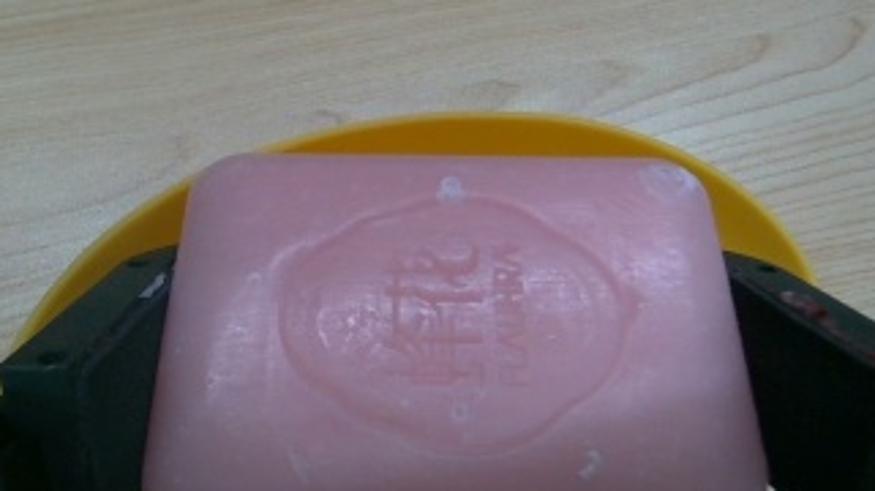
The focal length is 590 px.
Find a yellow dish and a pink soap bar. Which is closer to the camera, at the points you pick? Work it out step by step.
Yellow dish: pixel (494, 135), depth ≈ 10.3 cm
Pink soap bar: pixel (451, 375), depth ≈ 7.2 cm
Depths: 7.2 < 10.3
Answer: pink soap bar
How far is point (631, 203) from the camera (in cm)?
8.2
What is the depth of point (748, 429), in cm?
7.4
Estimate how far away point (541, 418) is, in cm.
7.0
